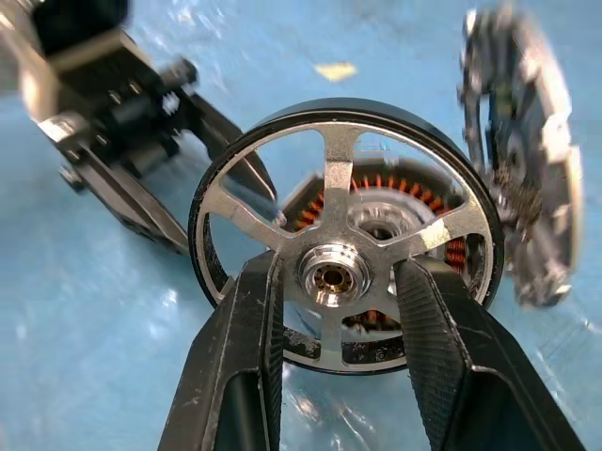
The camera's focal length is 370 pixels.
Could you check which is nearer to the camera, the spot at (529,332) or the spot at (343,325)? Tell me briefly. The spot at (343,325) is closer.
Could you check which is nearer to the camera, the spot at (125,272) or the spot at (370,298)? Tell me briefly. The spot at (370,298) is closer.
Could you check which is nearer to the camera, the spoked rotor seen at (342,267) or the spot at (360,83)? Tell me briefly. The spoked rotor seen at (342,267) is closer.
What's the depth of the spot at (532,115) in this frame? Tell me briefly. It's roughly 3.6 in from the lens.
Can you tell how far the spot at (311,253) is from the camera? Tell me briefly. I'd say 3.8 in.
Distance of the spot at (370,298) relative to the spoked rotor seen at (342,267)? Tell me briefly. My estimate is 0.5 in.
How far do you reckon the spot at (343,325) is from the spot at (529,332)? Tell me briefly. Best guess: 4.2 in.
